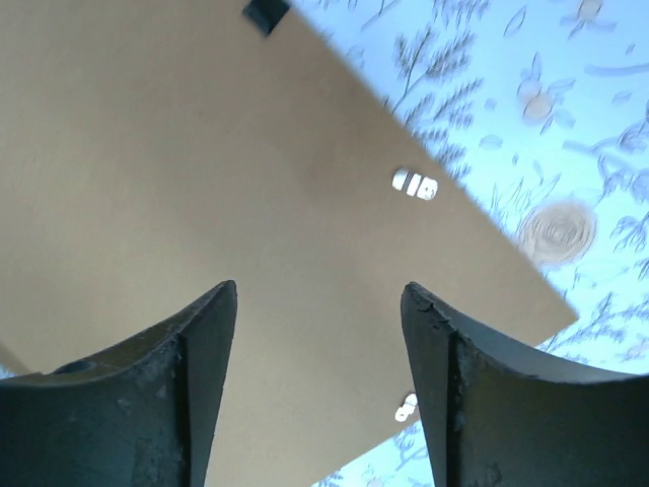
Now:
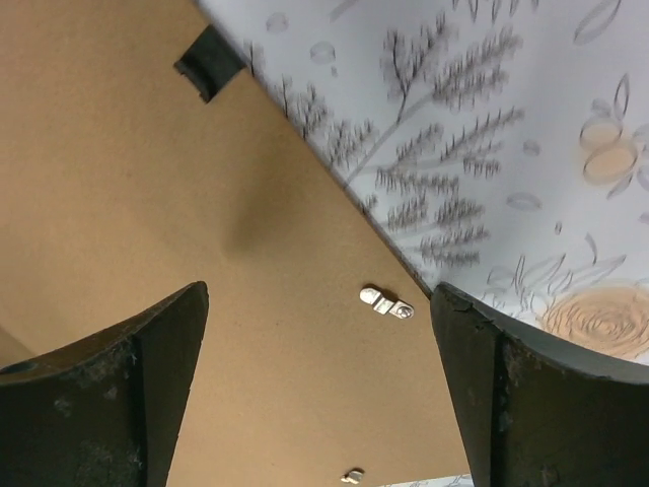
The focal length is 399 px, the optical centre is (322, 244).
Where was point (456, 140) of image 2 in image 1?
[443, 103]
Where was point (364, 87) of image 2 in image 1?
[383, 73]
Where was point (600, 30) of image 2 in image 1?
[517, 29]
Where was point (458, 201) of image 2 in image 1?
[448, 147]
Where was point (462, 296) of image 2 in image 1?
on the gripper
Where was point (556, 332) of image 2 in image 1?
[526, 244]
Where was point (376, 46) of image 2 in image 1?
[390, 46]
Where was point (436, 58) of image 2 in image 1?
[427, 51]
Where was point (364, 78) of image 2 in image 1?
[382, 67]
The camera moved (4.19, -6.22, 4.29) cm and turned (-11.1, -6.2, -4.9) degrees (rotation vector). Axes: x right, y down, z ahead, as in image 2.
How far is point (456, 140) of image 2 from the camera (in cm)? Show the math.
Match in image 1: (443, 103)
Lens distortion: small
Corrected for the turn = (443, 103) rotated by (11.1, 6.2, 4.9) degrees = (523, 14)
Disparity in y = 14 - 140 = -126 px
Pixels from centre = 14 - 244 = -230 px
Depth = (focal length * move down - pixels from centre * move ahead) / disparity = (399 * (-6.22) - (-230) * 4.29) / (-126) = (-2481.78 - (-986.7)) / (-126) = -1495.08 / (-126) = 11.9 cm
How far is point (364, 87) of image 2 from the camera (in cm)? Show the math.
Match in image 1: (383, 73)
Lens distortion: small
Corrected for the turn = (383, 73) rotated by (11.1, 6.2, 4.9) degrees = (458, -25)
Disparity in y = -25 - 87 = -112 px
Pixels from centre = -25 - 244 = -269 px
Depth = (focal length * move down - pixels from centre * move ahead) / disparity = (399 * (-6.22) - (-269) * 4.29) / (-112) = (-2481.78 - (-1154.01)) / (-112) = -1327.77 / (-112) = 11.9 cm
